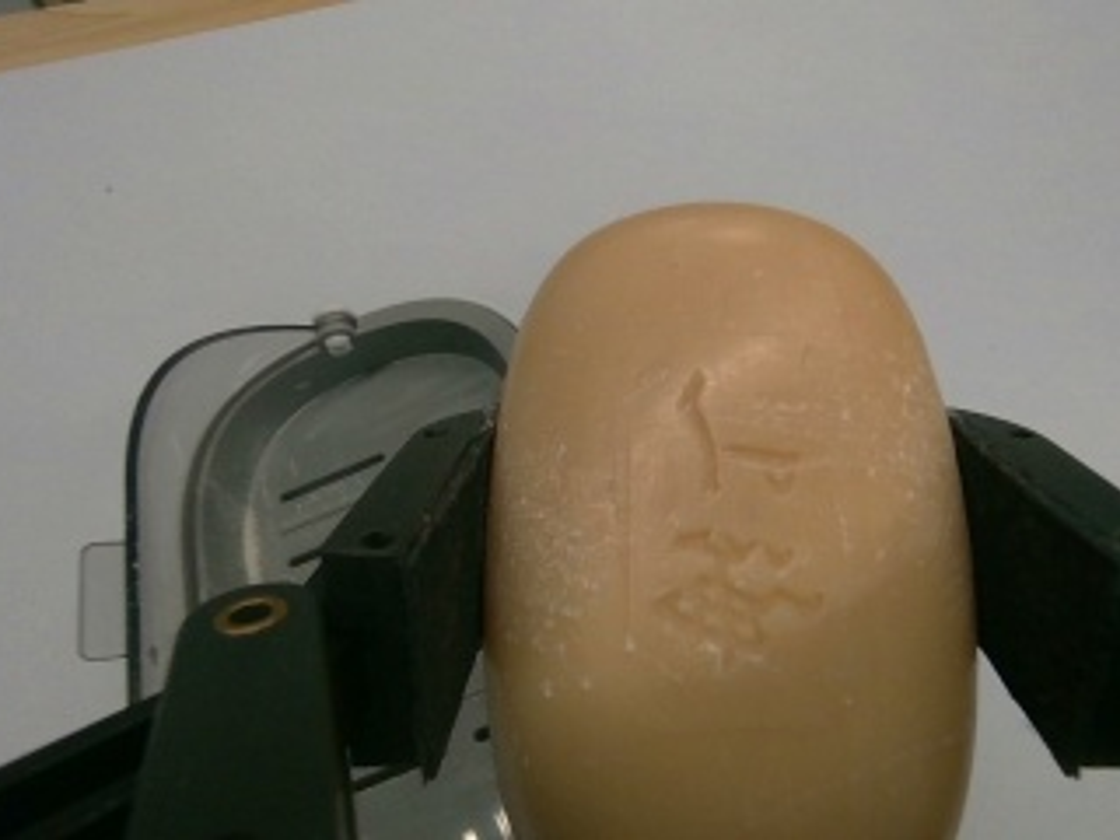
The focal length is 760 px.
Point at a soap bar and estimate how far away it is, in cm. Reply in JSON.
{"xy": [733, 652], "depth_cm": 7.0}
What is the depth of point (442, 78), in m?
0.30
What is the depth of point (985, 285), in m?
0.26
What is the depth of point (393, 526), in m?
0.07
